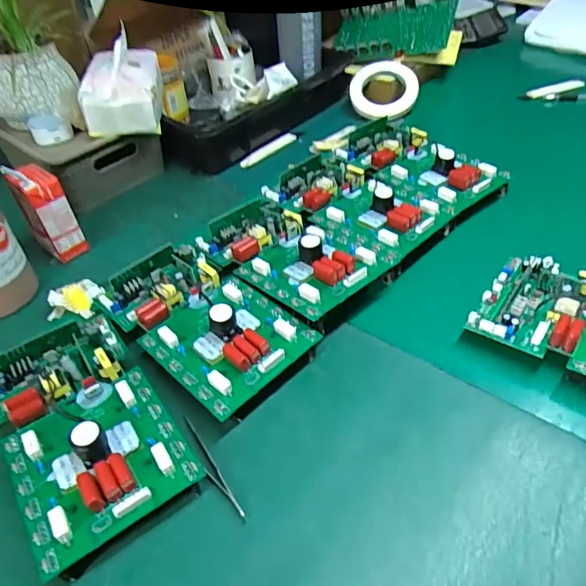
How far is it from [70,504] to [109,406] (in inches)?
3.44

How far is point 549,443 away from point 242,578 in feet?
0.88

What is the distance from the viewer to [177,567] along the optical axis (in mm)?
361

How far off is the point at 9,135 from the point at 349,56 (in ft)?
1.96

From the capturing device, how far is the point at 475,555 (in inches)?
14.00

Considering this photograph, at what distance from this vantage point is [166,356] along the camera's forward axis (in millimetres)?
476

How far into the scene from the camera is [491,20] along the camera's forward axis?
1.07 meters

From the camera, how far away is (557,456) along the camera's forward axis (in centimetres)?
40.6

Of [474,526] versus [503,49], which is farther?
[503,49]

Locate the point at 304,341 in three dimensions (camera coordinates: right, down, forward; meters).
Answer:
(0.011, 0.046, 0.473)

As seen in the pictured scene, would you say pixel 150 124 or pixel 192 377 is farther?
pixel 150 124

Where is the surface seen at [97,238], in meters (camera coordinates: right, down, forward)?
(-0.267, -0.074, 0.681)

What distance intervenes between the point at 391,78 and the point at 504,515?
0.73 metres

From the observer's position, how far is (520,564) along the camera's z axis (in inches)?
13.77

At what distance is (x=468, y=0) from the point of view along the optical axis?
123.2 centimetres

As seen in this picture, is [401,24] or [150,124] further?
[401,24]

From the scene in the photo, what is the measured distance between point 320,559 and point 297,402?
0.13 m

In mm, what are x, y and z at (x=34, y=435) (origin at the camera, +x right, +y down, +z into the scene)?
(-217, 120, 417)

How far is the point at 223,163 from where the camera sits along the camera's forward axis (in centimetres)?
77.1

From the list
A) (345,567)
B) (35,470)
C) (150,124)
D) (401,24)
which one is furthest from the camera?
(401,24)

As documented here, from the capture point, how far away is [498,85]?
3.532 ft

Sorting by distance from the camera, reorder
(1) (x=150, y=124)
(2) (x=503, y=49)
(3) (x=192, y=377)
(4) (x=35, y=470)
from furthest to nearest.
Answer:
(2) (x=503, y=49), (1) (x=150, y=124), (3) (x=192, y=377), (4) (x=35, y=470)

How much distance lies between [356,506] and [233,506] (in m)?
0.10
